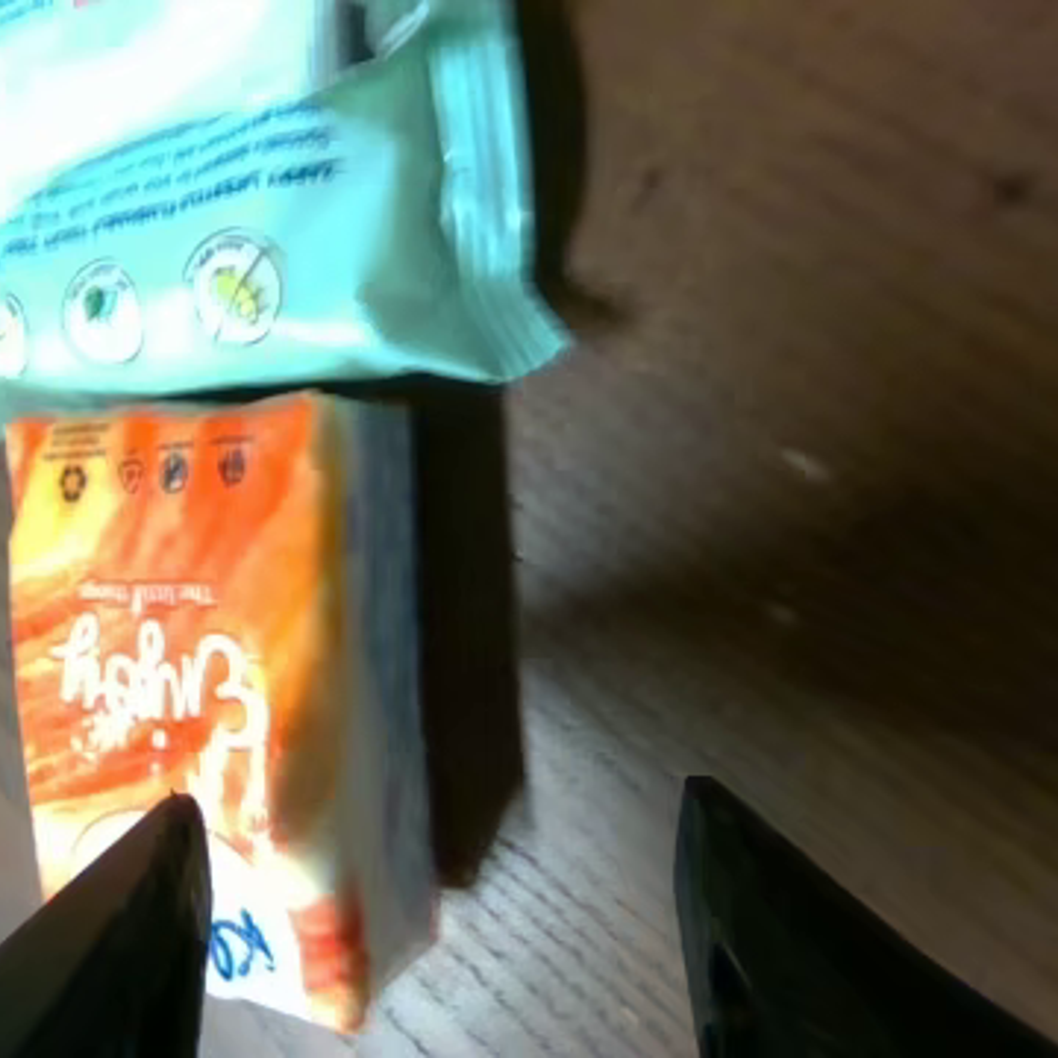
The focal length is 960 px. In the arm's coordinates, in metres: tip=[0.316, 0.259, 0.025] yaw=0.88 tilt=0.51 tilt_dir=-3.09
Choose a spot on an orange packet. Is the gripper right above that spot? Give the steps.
Orange packet: pixel (210, 533)
Going straight down, the gripper lands at: (515, 768)
Offset right in the picture ≈ -0.026 m
Offset up in the picture ≈ 0.033 m
Picture right, in the arm's axes = (cos(yaw), sin(yaw)) = (cos(0.88), sin(0.88)) = (0.637, 0.771)
Picture up, in the arm's axes = (-sin(yaw), cos(yaw)) = (-0.771, 0.637)
Move = offset right * picture right + offset up * picture up = -0.026 * (0.637, 0.771) + 0.033 * (-0.771, 0.637) = (-0.042, 0.001) m
New position = tip + move = (0.316, 0.259) + (-0.042, 0.001) = (0.274, 0.260) m
Distance to move = sqrt((-0.042)^2 + 0.001^2) = 0.042 m
Lined up (within 0.02 m)? 0.042 >= 0.02, so no
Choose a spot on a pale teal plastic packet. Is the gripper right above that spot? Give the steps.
Pale teal plastic packet: pixel (139, 204)
Going straight down, the gripper lands at: (515, 768)
Offset right in the picture ≈ -0.037 m
Offset up in the picture ≈ 0.071 m
Picture right, in the arm's axes = (cos(yaw), sin(yaw)) = (cos(0.88), sin(0.88)) = (0.637, 0.771)
Picture up, in the arm's axes = (-sin(yaw), cos(yaw)) = (-0.771, 0.637)
Move = offset right * picture right + offset up * picture up = -0.037 * (0.637, 0.771) + 0.071 * (-0.771, 0.637) = (-0.078, 0.017) m
New position = tip + move = (0.316, 0.259) + (-0.078, 0.017) = (0.238, 0.276) m
Distance to move = sqrt((-0.078)^2 + 0.017^2) = 0.080 m
Lined up (within 0.02 m)? 0.080 >= 0.02, so no
